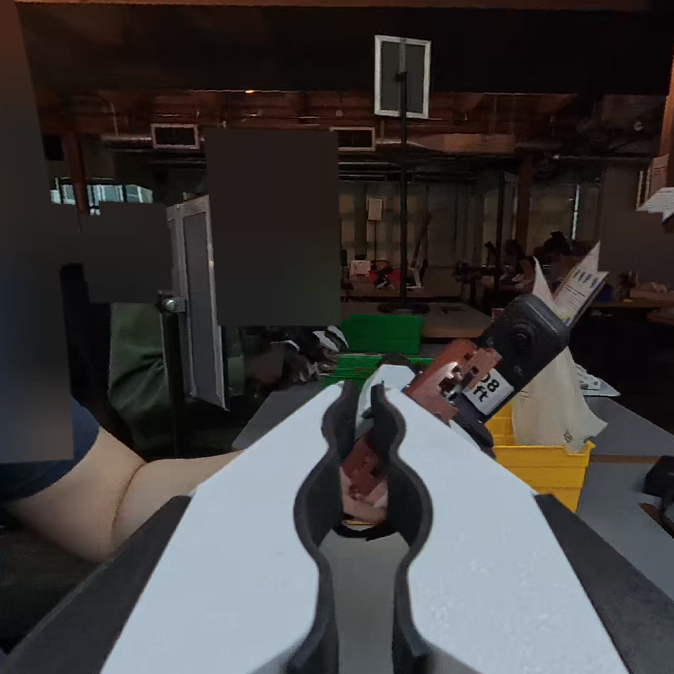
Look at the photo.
> What's the range from the camera to the brown assembly at x=447, y=371?
A: 12.8in
B: 8.6in
C: 18.8in
D: 5.8in
B
> From where this photo was taken, how far away is the surface at x=226, y=12?
A: 204.7in
B: 317.5in
A
> What's the camera's distance to the surface at x=314, y=670?
A: 2.6in
B: 5.5in
A
> which of the surface at x=278, y=353 and the surface at x=267, y=522 does the camera see from farther away
A: the surface at x=267, y=522
B: the surface at x=278, y=353
B
> How far away does the surface at x=651, y=497 sit from the point where this was shot?
A: 27.2in
B: 207.9in
C: 53.6in
D: 105.5in
A
